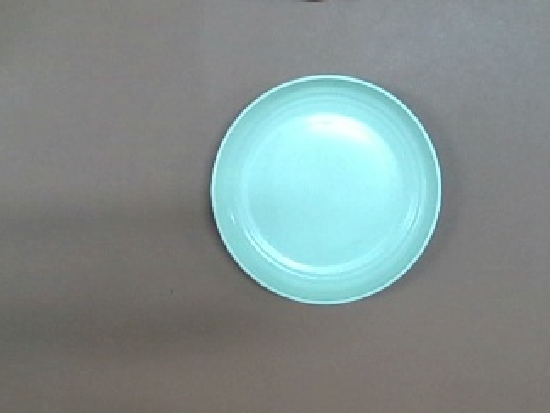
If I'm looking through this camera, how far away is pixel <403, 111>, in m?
0.559 meters
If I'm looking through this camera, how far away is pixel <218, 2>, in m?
0.573 meters
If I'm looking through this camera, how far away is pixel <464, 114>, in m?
0.575 meters
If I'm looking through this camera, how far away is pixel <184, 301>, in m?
0.611 meters
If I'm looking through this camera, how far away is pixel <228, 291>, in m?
0.607 meters
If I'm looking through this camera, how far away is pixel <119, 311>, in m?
0.615 meters
